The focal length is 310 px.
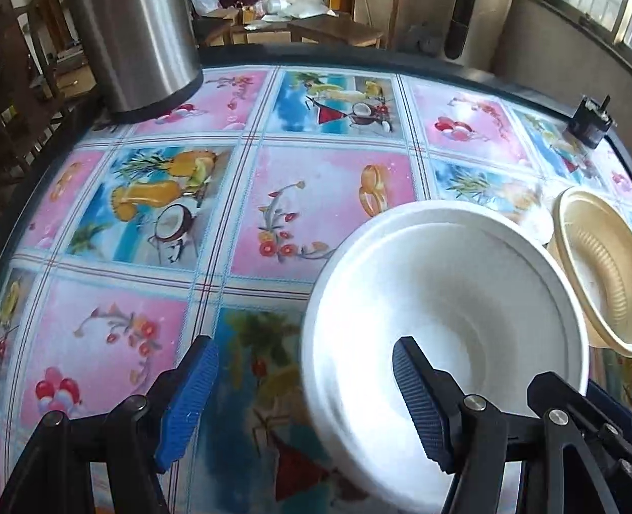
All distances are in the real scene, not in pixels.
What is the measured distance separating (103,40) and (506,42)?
195.5cm

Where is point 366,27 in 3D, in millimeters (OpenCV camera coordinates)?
(240, -1050, 1131)

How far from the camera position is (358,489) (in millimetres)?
129

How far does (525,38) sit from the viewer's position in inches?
42.60

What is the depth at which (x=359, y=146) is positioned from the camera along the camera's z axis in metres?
0.25

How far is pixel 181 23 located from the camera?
0.23 m

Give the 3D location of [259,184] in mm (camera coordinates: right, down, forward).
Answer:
(-42, -55, 229)

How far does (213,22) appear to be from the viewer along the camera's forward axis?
1.21 metres

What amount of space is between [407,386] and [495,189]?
0.21 metres

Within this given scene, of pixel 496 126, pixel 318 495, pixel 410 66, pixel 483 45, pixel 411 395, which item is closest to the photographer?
pixel 411 395

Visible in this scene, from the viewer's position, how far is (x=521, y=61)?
3.863ft

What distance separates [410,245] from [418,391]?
0.09m

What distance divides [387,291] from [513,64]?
1.88m

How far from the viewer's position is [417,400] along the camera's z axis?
0.287 feet

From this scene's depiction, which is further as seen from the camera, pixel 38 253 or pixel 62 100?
pixel 62 100

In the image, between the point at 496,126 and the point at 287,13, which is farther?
the point at 287,13

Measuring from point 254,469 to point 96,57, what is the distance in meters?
0.38

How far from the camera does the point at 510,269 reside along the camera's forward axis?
0.15 metres

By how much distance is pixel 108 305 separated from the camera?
17.5 cm

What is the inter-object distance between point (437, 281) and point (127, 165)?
0.27m

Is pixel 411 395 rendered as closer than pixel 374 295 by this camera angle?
Yes

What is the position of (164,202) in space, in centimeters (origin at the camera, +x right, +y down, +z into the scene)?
(-11.7, -4.2, 21.9)

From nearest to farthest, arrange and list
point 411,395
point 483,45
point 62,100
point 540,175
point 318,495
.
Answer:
point 411,395 < point 318,495 < point 540,175 < point 62,100 < point 483,45
